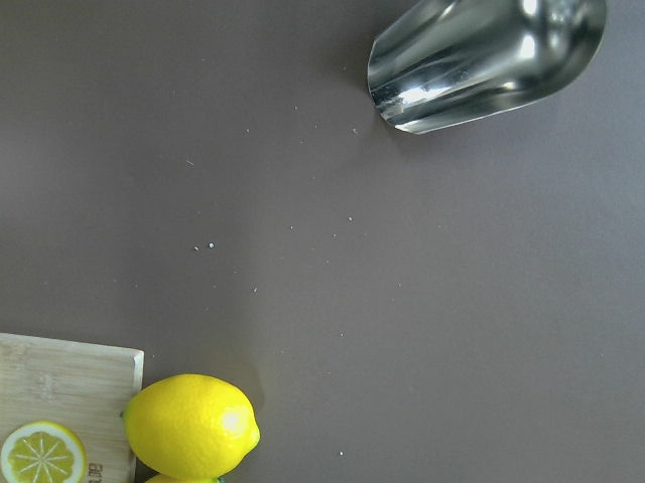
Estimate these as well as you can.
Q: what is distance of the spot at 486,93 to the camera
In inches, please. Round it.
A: approx. 12 inches
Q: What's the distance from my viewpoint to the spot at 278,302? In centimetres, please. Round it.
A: approx. 35 centimetres
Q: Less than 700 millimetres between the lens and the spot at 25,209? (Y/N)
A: Y
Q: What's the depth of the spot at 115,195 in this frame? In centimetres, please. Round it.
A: approx. 33 centimetres
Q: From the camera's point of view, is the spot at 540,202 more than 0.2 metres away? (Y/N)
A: Y
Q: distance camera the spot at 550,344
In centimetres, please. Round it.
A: approx. 36 centimetres
